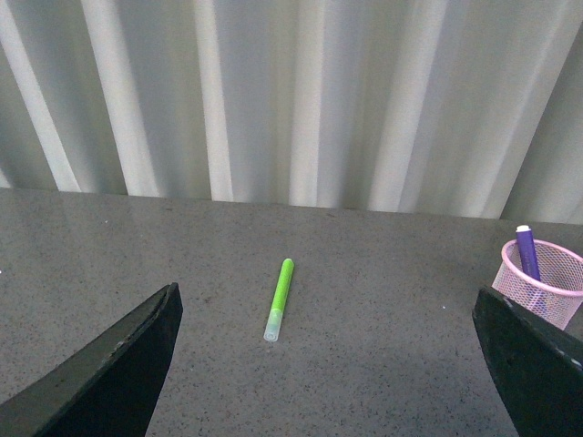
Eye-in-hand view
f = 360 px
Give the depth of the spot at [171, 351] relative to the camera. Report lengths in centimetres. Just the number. 9.4
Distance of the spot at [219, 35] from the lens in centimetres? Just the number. 49.8
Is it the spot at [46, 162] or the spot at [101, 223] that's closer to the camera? spot at [101, 223]
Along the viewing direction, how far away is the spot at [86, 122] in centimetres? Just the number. 63.3
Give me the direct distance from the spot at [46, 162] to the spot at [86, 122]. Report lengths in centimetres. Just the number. 14.2
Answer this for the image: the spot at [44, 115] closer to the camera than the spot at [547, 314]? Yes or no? No.
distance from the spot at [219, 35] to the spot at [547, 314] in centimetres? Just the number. 52.4
